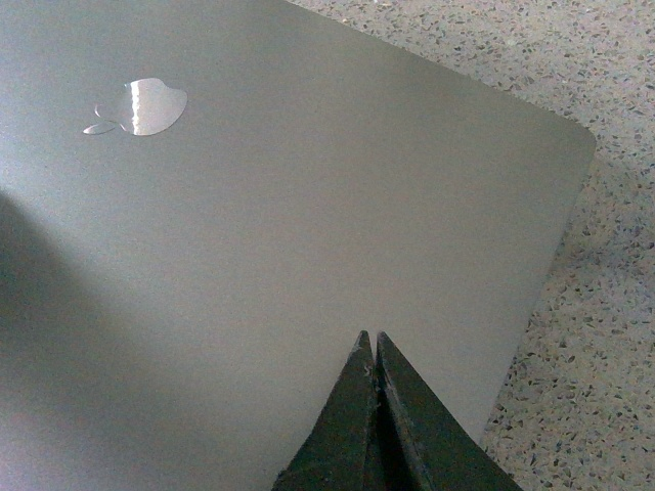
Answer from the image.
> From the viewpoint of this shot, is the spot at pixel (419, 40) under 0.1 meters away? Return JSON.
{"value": false}
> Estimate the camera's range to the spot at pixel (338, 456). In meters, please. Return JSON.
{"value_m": 0.062}
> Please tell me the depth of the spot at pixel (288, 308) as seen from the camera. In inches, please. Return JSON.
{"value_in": 4.6}
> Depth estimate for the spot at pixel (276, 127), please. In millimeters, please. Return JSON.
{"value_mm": 167}
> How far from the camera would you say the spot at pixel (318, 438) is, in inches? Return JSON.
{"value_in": 2.6}
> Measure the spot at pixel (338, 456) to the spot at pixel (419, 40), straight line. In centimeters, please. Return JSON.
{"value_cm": 20.4}
